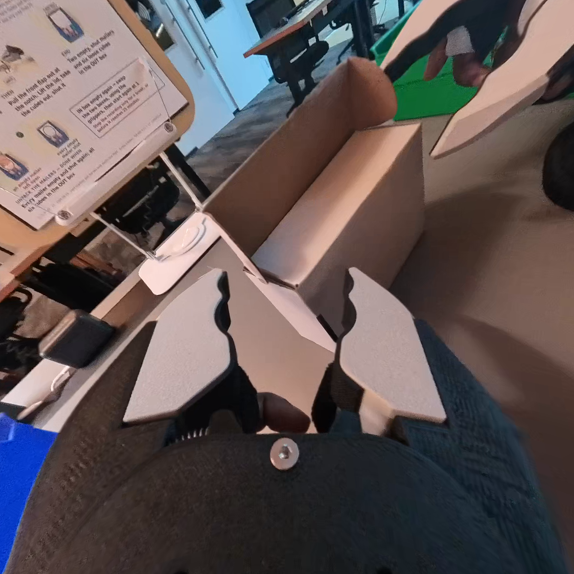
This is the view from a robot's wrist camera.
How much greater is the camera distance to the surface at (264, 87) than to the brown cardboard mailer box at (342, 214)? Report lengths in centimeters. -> 452.3
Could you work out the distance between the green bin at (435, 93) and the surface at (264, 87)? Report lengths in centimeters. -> 566.7
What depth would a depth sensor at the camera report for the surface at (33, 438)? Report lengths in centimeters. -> 20.6
